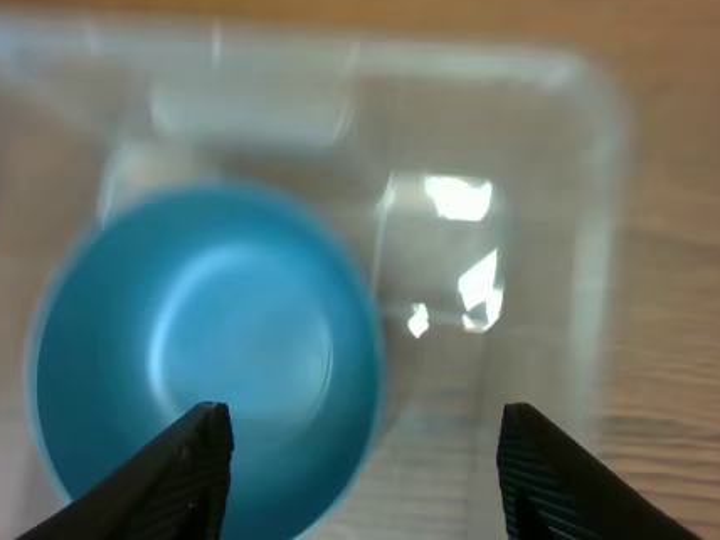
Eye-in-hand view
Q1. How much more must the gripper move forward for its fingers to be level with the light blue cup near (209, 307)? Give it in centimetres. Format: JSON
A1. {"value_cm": 18.2}

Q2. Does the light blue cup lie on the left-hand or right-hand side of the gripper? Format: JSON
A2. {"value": "left"}

